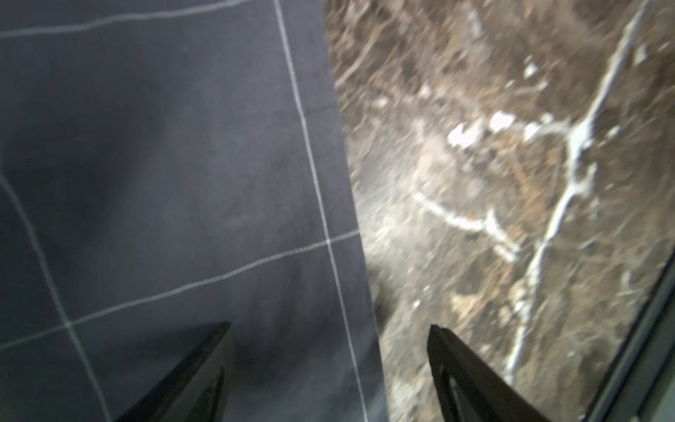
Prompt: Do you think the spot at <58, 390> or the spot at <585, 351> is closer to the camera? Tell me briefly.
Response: The spot at <58, 390>, by the look of it.

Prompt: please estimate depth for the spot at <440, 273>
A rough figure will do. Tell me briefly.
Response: Maybe 5 inches.

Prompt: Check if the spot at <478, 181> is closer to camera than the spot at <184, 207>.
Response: no

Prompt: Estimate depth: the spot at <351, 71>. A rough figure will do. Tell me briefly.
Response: 4 inches from the camera.

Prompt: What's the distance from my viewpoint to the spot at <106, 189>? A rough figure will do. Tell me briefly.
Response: Somewhere near 3 inches.

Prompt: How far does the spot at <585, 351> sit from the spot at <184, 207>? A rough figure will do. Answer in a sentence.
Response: I'd say 9 inches.

